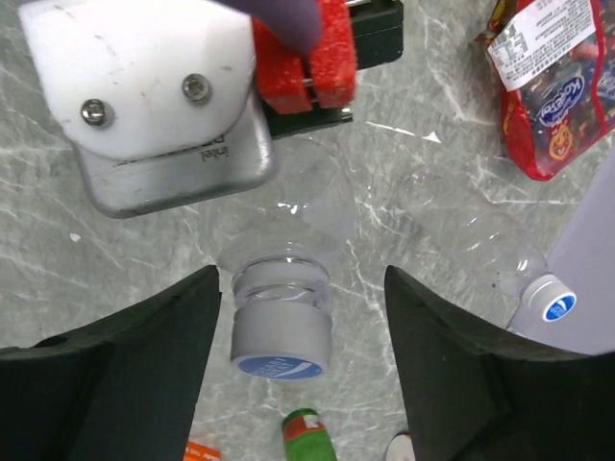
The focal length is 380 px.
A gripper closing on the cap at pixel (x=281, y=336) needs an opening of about 3 cm.
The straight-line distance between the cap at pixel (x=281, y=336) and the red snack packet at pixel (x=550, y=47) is 39 cm.
